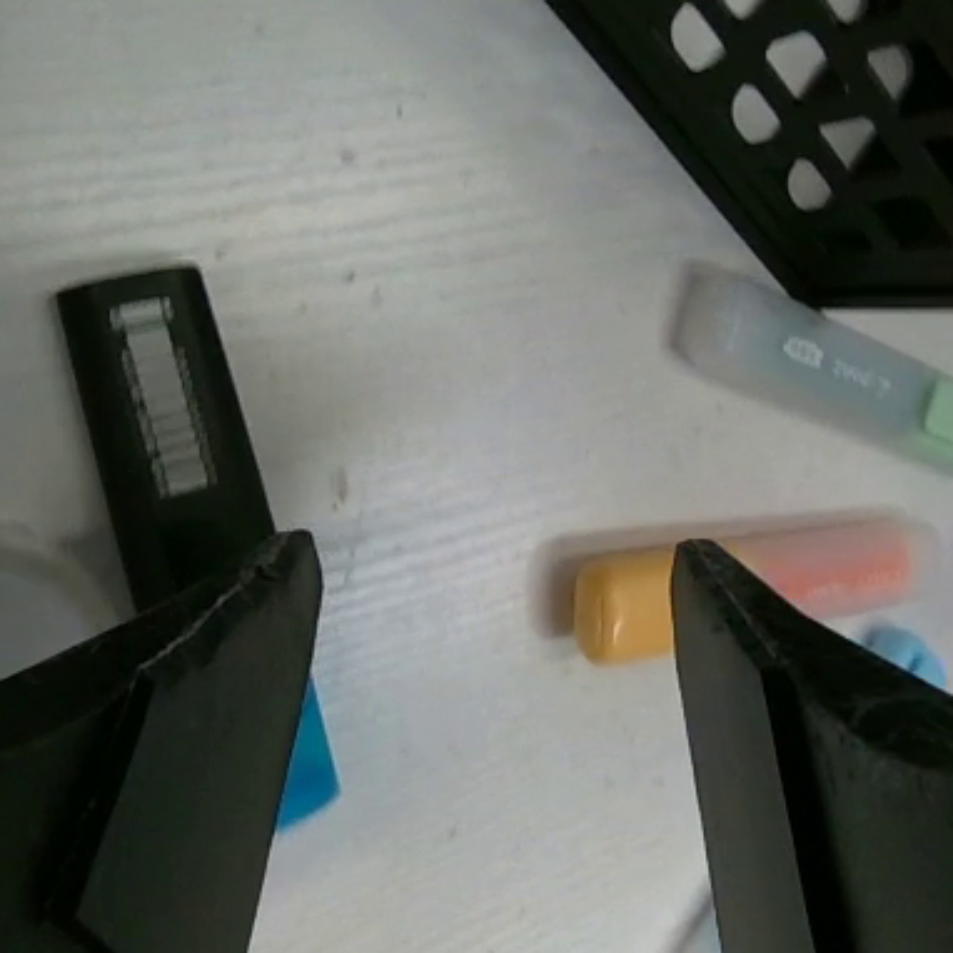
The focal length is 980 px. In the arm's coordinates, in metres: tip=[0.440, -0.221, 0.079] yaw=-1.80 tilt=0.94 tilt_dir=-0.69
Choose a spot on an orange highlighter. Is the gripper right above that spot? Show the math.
Orange highlighter: pixel (854, 565)
Where the gripper would land: (357, 513)
Gap right in the picture ≈ 0.129 m
Gap up in the picture ≈ -0.020 m
Picture right, in the arm's axes = (cos(yaw), sin(yaw)) = (cos(-1.80), sin(-1.80)) = (-0.227, -0.974)
Picture up, in the arm's axes = (-sin(yaw), cos(yaw)) = (0.974, -0.227)
Move = gap right · picture right + gap up · picture up = 0.129 · (-0.227, -0.974) + (-0.020) · (0.974, -0.227) = (-0.049, -0.121) m
New position = tip + move = (0.440, -0.221) + (-0.049, -0.121) = (0.391, -0.342) m
Distance to move = √((-0.049)² + (-0.121)²) = 0.131 m
Lined up (within 0.02 m)? 0.131 ≥ 0.02, so no
